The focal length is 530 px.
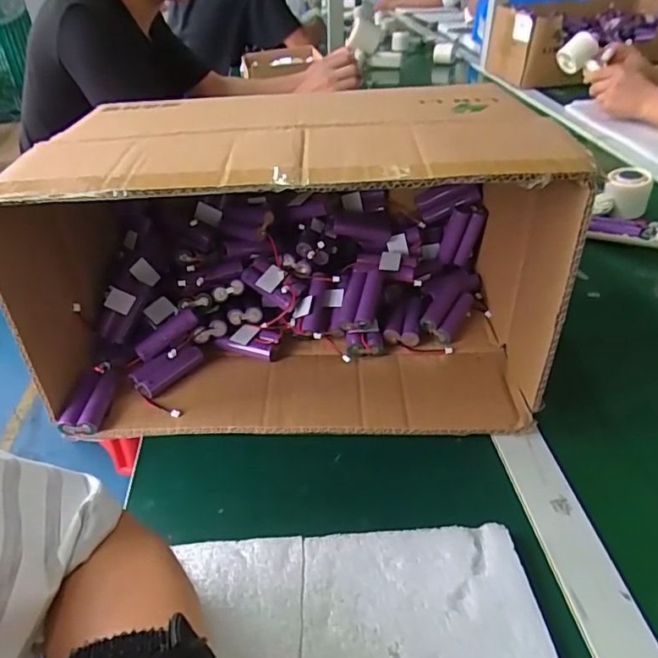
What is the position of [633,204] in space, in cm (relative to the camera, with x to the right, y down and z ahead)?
(41.9, -17.2, 75.5)

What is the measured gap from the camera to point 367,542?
0.36 meters

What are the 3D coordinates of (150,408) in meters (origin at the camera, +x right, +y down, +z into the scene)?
(-0.165, 0.073, 0.475)

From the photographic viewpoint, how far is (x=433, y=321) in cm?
53.8

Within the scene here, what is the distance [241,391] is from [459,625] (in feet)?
0.85

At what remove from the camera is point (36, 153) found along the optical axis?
15.29 inches

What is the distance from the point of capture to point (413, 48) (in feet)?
6.16

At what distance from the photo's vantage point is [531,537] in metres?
0.38

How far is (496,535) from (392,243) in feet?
1.05

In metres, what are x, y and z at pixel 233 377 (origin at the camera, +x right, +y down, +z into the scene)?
(-0.093, 0.047, 0.503)

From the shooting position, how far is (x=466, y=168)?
0.33 m

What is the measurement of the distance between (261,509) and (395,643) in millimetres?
139

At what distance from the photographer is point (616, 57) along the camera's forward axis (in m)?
1.11

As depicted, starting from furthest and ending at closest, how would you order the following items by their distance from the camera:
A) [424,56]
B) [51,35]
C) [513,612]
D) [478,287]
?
[424,56] → [51,35] → [478,287] → [513,612]

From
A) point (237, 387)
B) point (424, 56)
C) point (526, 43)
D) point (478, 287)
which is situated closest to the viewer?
point (237, 387)

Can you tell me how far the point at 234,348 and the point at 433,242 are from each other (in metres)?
0.26

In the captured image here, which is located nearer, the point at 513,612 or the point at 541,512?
the point at 513,612

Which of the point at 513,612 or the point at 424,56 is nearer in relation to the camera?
the point at 513,612

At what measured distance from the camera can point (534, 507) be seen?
397 mm

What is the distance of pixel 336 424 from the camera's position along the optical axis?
453 mm

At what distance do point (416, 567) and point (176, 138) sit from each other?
35.4cm

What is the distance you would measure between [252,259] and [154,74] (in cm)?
58.8

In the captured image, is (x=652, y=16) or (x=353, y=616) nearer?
(x=353, y=616)
